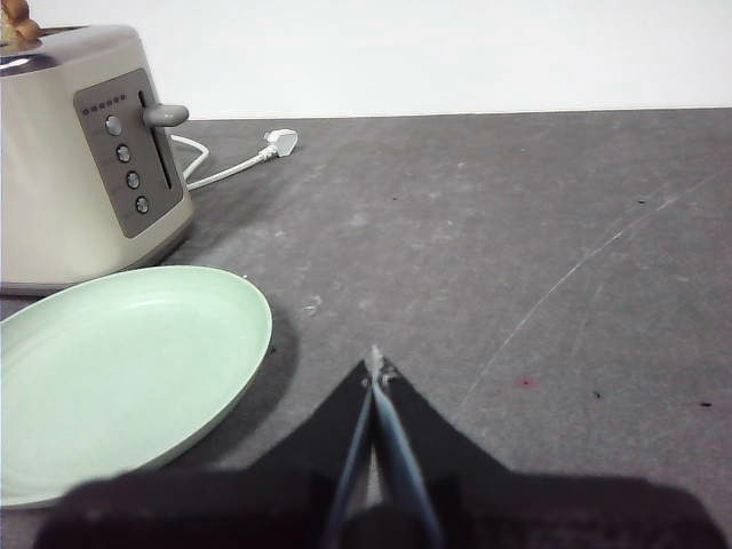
### To hold on to the toaster located at (97, 205) for as long as possible while panning, which way should the camera go, right or left?
1. right
2. left
2.

### Which border of the frame, right or left, lies nearest the plate located at (126, 365)?
1. right
2. left
2.

### With pixel x increasing to the right, is the image centre's x minus the plate located at (126, 365)'s x-coordinate positive or negative?
1. negative
2. positive
2.

